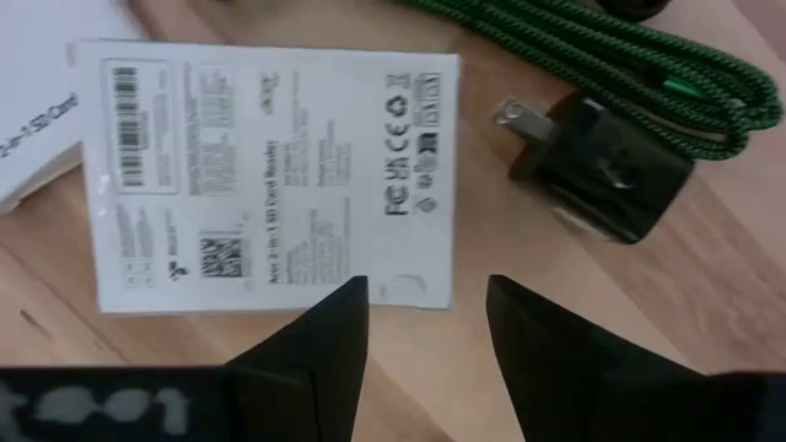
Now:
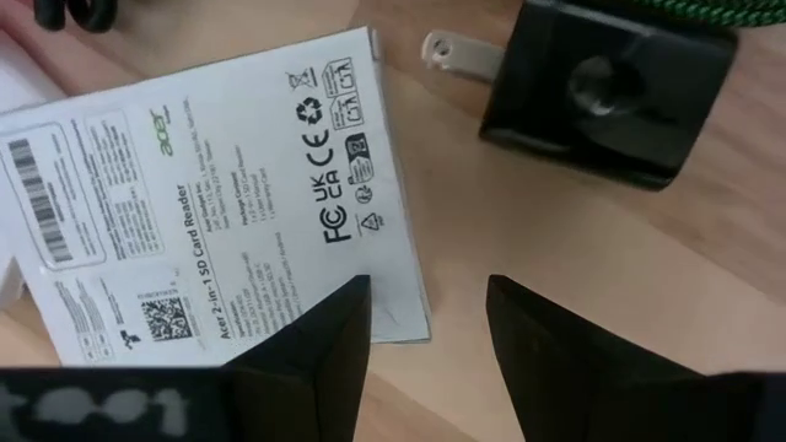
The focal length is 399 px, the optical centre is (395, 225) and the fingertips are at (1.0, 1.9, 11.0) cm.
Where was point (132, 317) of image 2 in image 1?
[186, 250]
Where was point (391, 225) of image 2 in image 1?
[440, 210]
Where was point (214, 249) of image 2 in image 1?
[286, 202]
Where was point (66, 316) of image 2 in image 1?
[117, 238]
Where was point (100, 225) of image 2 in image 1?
[181, 160]
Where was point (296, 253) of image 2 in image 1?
[358, 218]
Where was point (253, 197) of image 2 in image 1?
[334, 164]
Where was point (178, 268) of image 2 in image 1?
[247, 212]
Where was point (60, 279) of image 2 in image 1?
[123, 202]
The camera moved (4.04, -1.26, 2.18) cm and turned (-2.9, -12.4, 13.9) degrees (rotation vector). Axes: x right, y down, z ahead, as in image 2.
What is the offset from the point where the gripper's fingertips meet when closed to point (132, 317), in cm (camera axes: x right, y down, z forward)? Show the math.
Match in image 1: (186, 250)
Lens distortion: small
Without the rotation = (186, 250) rotated by (2.9, 12.4, -13.9) degrees = (295, 264)
Parallax in x = 295 - 132 = 163 px
Pixels from centre = 295 - 395 = -100 px
Depth = (focal length × move right - pixels from centre × move ahead) / parallax = (399 × 4.04 - (-100) × 2.18) / 163 = (1611.96 - (-218)) / 163 = 1829.96 / 163 = 11.2 cm
Right of the camera = (x - centre x) × depth / focal length = (132 - 395) × 11.2 / 399 = -7.4 cm
Down from the camera = (y - centre y) × depth / focal length = (317 - 225) × 11.2 / 399 = 2.6 cm
From the fingertips = (right, down, depth) - fingertips = (-7.4, 2.6, 11.2) - (1.0, 1.9, 11.0) = (-8.4, 0.7, 0.2) cm
Between the fingers? no
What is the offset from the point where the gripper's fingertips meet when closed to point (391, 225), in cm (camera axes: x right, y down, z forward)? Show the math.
Match in image 1: (440, 210)
Lens distortion: small
Without the rotation = (440, 210) rotated by (2.9, 12.4, -13.9) degrees = (523, 167)
Parallax in x = 523 - 391 = 132 px
Pixels from centre = 523 - 395 = 128 px
Depth = (focal length × move right - pixels from centre × move ahead) / parallax = (399 × 4.04 - 128 × 2.18) / 132 = (1611.96 - 279.04) / 132 = 1332.92 / 132 = 10.1 cm
Right of the camera = (x - centre x) × depth / focal length = (391 - 395) × 10.1 / 399 = -0.1 cm
Down from the camera = (y - centre y) × depth / focal length = (225 - 225) × 10.1 / 399 = 0.0 cm
From the fingertips = (right, down, depth) - fingertips = (-0.1, 0.0, 10.1) - (1.0, 1.9, 11.0) = (-1.1, -1.9, -0.9) cm
Between the fingers? no
